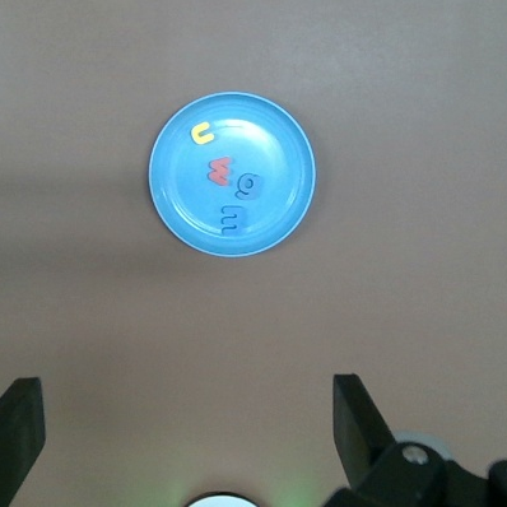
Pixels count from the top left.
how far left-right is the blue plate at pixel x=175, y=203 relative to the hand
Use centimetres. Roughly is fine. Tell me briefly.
Should be 4 centimeters to the left.
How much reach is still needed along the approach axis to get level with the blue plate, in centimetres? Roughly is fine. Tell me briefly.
About 45 centimeters.
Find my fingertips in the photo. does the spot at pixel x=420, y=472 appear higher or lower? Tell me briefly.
The spot at pixel x=420, y=472 is lower in the photo.
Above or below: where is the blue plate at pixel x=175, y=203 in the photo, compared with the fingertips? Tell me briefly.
The blue plate at pixel x=175, y=203 appears above the fingertips in the photo.
